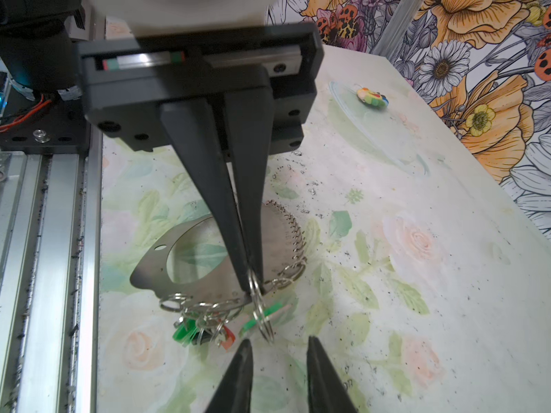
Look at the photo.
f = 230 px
From the camera's viewpoint, the farther of the spot at (157,234) and the spot at (132,108) is the spot at (157,234).
From the lens, the spot at (490,143) is about 53.6 centimeters away.
The spot at (340,17) lies at roughly 64.5 centimeters from the camera.
Between the spot at (300,64) and the spot at (160,113), the lens is nearest to the spot at (160,113).
The spot at (233,130) sits 9.3 centimeters from the camera.
